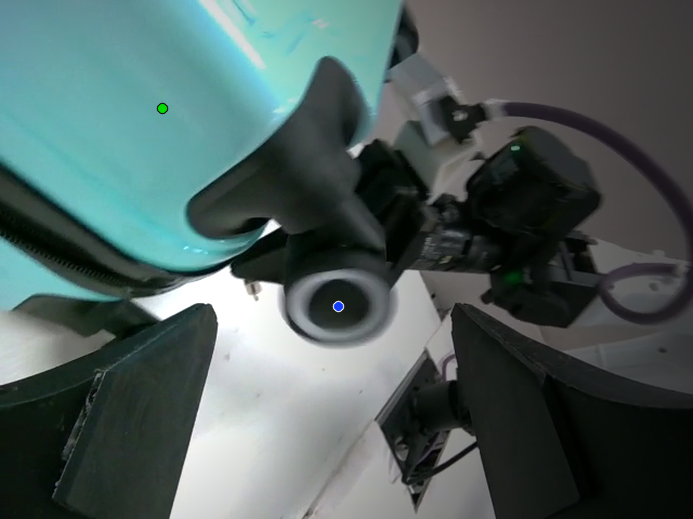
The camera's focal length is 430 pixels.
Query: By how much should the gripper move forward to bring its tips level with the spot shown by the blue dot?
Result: approximately 0.031 m
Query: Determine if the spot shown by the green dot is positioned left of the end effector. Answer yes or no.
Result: yes
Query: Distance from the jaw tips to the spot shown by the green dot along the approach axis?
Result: approximately 0.029 m
